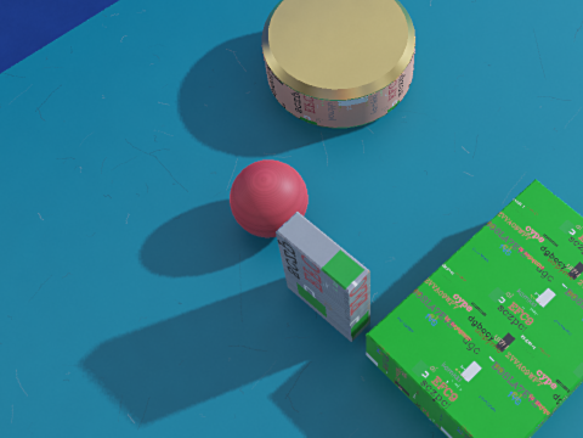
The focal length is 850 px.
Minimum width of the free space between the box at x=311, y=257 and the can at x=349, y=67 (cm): 8.5 centimetres
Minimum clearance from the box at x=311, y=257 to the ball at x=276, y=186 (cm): 1.6 centimetres
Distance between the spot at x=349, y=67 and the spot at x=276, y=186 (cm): 8.3 centimetres
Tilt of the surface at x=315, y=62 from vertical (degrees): 90°
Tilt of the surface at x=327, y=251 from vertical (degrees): 90°
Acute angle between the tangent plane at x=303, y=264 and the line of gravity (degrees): 0°
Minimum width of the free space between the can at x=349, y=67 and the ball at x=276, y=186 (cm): 4.0 centimetres
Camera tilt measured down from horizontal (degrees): 62°
